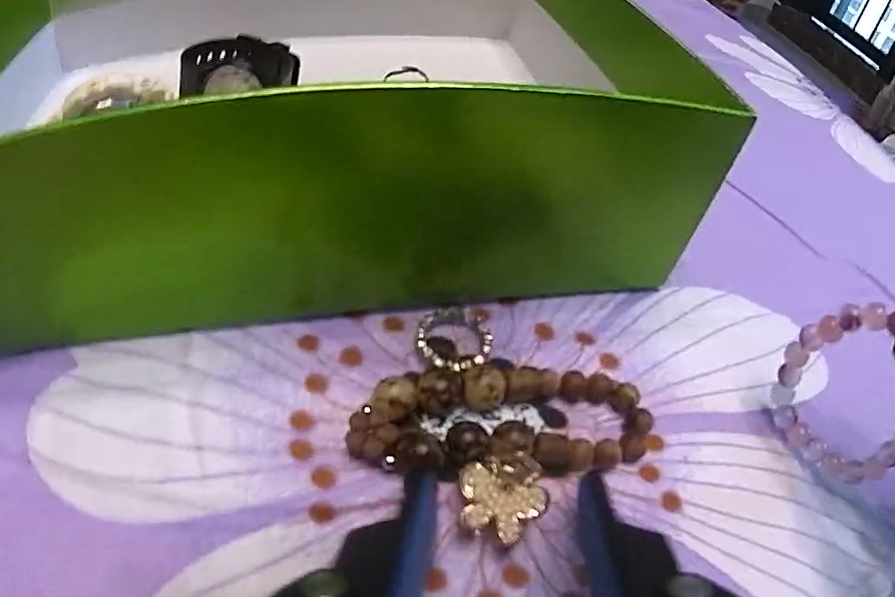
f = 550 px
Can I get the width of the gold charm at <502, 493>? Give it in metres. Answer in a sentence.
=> The real width of the gold charm at <502, 493> is roughly 0.019 metres.
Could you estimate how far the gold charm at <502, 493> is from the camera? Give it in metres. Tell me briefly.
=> The gold charm at <502, 493> sits 0.123 metres from the camera.
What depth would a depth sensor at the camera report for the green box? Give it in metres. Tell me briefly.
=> The camera depth at the green box is 0.118 metres.
